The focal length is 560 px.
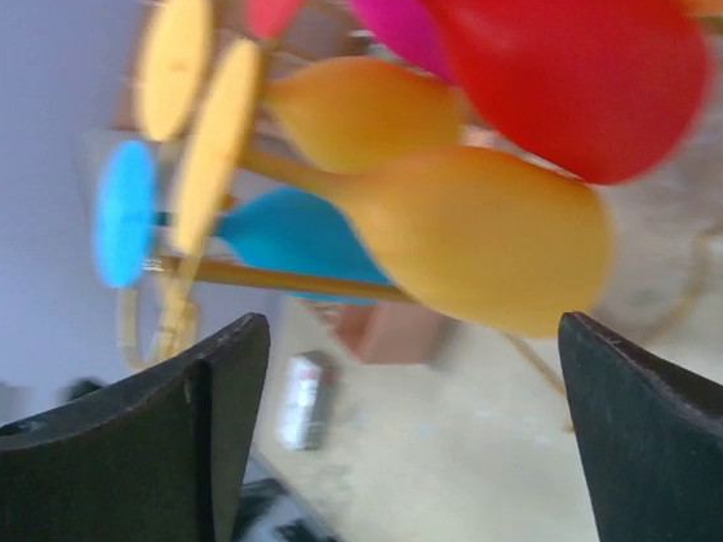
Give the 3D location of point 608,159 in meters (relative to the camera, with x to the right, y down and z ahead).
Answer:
(0.103, -0.047, 0.224)

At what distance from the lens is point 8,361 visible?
0.70 m

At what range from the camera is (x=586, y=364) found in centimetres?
12.3

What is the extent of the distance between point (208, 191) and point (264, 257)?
145 mm

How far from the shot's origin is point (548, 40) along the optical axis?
19.3 centimetres

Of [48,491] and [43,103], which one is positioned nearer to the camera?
[48,491]

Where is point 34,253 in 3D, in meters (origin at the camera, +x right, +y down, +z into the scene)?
(-0.380, -0.020, 0.693)

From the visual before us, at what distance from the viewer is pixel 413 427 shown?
0.60 meters

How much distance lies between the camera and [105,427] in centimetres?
7.8

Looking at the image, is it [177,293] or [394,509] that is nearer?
[177,293]

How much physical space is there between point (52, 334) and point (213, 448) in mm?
701

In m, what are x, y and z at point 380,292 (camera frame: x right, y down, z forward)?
(0.012, 0.013, 0.338)

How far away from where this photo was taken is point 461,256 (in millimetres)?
220

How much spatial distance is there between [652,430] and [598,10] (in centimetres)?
16.5

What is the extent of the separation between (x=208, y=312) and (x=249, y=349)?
2.309 feet

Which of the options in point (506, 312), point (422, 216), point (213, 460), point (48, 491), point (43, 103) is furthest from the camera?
point (43, 103)

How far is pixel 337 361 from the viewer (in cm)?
71.8

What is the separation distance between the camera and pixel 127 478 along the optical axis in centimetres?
8.1

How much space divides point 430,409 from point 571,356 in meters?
0.46

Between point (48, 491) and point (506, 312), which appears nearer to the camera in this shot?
point (48, 491)

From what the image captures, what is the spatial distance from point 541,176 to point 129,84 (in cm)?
61.8

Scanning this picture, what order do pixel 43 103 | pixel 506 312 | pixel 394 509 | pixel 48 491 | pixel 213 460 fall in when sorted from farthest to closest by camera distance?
pixel 43 103 → pixel 394 509 → pixel 506 312 → pixel 213 460 → pixel 48 491

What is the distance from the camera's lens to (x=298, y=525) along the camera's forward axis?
729 mm
